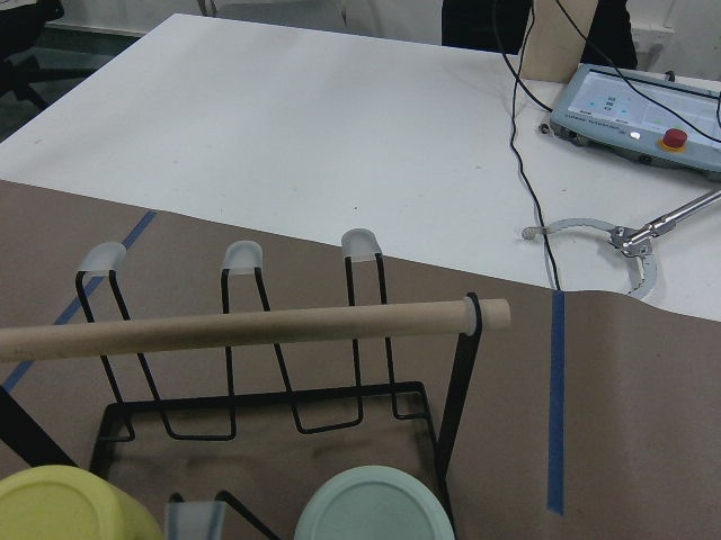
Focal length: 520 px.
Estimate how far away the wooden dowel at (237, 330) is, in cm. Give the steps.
True size ~ 1.3 cm
Endpoints: (236, 314), (238, 344)
Size in pixels = sqrt((238 - 236)**2 + (344 - 314)**2) = 30 px
Depth = focal length * true size / size in pixels = 520 * 1.3 / 30 = 22.5 cm
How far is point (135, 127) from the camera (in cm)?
83.1
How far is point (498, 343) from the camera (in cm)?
42.6
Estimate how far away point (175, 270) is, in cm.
48.0
